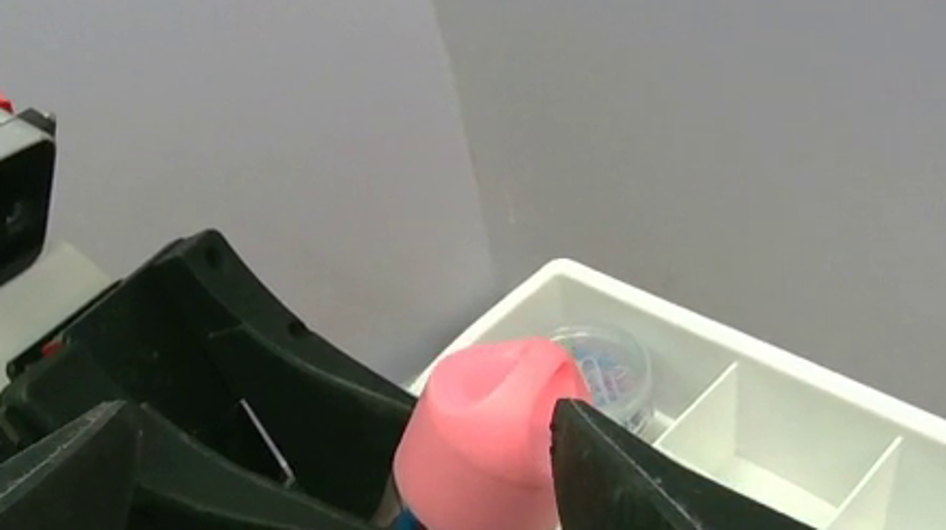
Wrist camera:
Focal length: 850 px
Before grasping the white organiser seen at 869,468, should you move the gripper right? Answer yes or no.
yes
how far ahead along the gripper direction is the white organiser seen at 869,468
0.072 m
